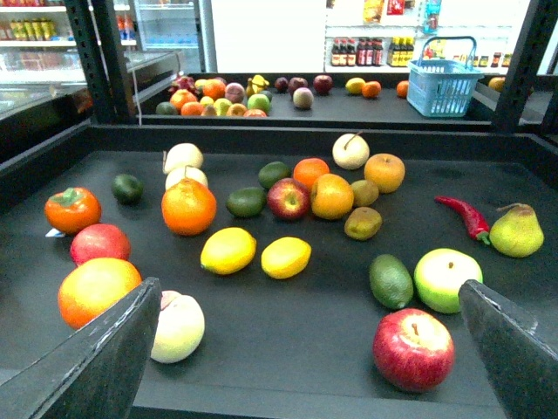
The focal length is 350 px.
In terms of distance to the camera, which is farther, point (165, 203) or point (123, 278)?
point (165, 203)

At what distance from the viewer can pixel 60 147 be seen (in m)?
0.884

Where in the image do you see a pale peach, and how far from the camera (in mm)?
[179, 326], 390 mm

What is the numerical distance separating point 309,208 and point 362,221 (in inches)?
4.57

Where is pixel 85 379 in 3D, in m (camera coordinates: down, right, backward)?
(0.032, -0.037, -0.066)

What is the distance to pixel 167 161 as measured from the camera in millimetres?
811

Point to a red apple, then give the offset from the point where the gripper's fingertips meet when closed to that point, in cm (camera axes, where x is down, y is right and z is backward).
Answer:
(413, 348), offset (11.4, 12.8, -24.9)

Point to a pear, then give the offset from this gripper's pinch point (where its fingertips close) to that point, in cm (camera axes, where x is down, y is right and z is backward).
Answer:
(517, 232), offset (0.9, 38.3, -46.4)

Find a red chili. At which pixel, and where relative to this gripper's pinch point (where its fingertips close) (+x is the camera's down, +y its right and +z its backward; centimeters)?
(466, 217), offset (-1.5, 35.6, -57.2)

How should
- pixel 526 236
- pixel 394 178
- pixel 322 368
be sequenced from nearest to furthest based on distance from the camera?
pixel 322 368, pixel 526 236, pixel 394 178

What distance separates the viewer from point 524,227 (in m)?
0.562

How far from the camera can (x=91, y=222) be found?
0.639m

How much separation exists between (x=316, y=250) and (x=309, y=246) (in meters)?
0.045

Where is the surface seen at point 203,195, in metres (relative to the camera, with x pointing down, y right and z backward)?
(-0.032, -0.136, -0.624)

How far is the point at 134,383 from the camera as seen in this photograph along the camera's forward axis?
0.085 meters

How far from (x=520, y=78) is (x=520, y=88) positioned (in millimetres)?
26

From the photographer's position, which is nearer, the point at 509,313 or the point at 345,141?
the point at 509,313

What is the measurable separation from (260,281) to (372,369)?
0.684 feet

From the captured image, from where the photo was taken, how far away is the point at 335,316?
478mm

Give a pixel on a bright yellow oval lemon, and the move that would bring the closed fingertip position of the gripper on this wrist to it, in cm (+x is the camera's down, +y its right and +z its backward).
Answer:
(227, 250), offset (3.3, -8.6, -43.2)

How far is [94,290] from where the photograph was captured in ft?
1.348

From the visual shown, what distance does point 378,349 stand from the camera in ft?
1.222

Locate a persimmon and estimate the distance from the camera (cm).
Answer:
[73, 210], 61.7 cm
